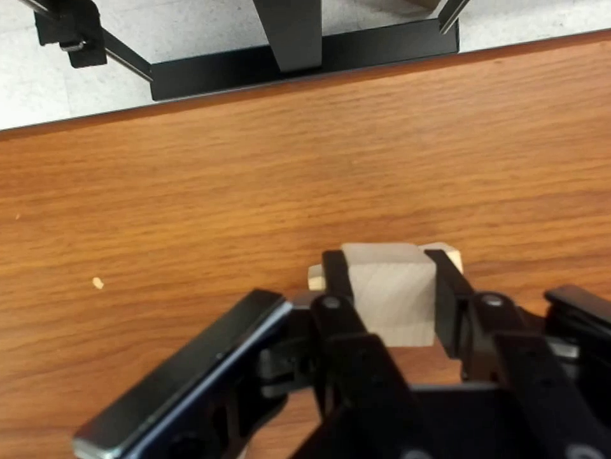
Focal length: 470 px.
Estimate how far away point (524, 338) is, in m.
0.103
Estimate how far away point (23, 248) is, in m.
0.221
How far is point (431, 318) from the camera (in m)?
0.163
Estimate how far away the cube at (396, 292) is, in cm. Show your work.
Real size ~ 3.8 cm
Opposite edges: (396, 243), (396, 347)
Size in pixels = 347 - 243 = 104 px
Depth = focal length * real size / size in pixels = 470 * 3.8 / 104 = 17.2 cm
